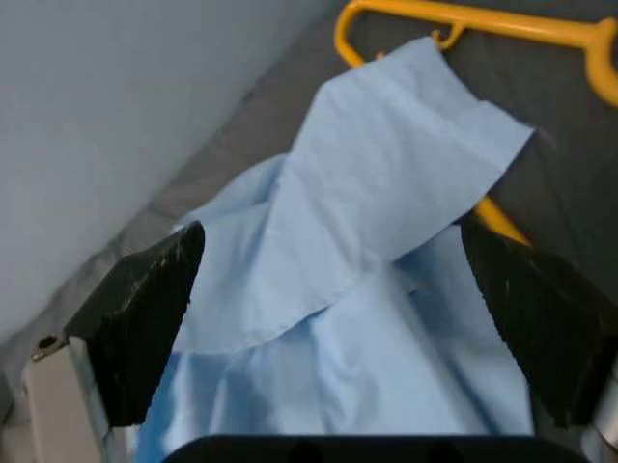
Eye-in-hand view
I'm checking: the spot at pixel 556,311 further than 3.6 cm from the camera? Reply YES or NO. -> YES
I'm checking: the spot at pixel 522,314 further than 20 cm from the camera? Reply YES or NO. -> NO
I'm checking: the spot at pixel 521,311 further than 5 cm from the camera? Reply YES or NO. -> YES
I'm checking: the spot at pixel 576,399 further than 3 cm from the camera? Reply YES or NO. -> YES
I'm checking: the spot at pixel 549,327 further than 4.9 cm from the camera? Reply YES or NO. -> YES
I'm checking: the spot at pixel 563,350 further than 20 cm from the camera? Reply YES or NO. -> NO
